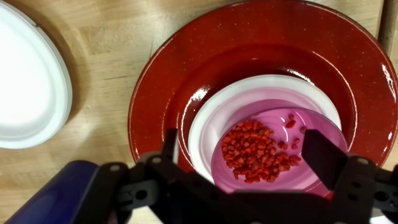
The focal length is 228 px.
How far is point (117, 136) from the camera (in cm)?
26.0
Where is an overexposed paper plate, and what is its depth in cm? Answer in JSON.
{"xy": [21, 77], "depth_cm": 22.7}
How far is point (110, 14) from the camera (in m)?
0.21
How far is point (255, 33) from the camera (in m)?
0.20
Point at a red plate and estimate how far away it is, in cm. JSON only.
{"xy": [264, 25], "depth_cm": 19.1}
